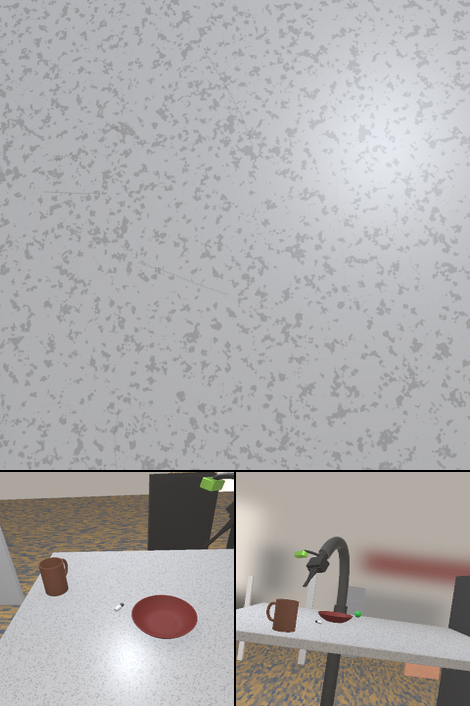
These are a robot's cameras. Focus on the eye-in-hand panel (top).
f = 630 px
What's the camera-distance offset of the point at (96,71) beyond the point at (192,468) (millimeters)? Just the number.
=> 44
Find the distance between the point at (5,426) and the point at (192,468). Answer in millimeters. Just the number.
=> 84
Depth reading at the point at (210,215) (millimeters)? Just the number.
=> 279
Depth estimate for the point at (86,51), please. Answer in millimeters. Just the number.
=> 305
